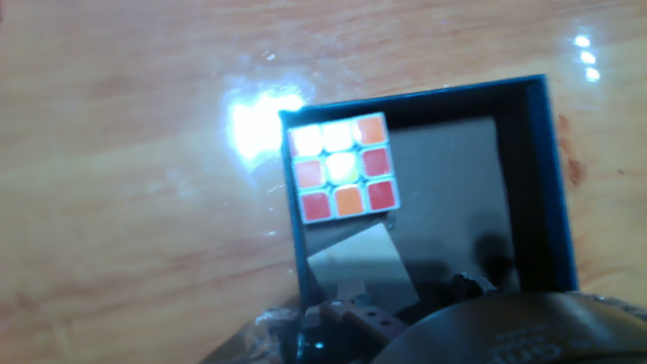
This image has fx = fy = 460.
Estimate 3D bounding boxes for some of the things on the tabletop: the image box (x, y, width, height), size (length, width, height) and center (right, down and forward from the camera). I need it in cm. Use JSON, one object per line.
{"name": "dark blue box", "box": [280, 76, 298, 231], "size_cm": [14.9, 12.7, 7.3], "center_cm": [5.5, 1.4, 28.2]}

